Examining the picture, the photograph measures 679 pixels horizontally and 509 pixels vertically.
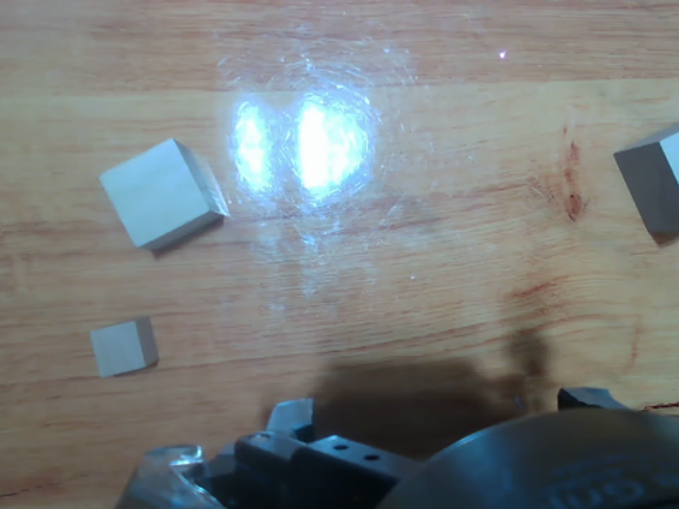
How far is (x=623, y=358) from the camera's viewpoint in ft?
1.419

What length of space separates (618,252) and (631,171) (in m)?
0.054

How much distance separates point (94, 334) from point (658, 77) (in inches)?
15.74

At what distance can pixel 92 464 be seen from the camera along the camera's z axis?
16.73 inches

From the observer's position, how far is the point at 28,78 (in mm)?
419

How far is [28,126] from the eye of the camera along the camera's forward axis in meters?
0.420

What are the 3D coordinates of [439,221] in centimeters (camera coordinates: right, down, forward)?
(6.6, -2.2, 42.7)

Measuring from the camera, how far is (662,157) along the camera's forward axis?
0.376 m

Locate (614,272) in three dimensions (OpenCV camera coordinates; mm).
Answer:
(182, 12, 431)

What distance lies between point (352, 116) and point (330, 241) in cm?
8.4

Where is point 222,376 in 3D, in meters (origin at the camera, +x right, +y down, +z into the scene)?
(-0.078, 0.082, 0.426)

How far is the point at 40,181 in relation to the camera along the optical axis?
421 mm

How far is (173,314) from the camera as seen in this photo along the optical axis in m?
0.424

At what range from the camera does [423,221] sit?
0.427 m

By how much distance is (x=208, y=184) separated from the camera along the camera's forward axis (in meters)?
0.413

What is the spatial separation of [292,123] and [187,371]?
17.9 cm

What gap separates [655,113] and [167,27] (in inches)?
12.83

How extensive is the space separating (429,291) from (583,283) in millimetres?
102
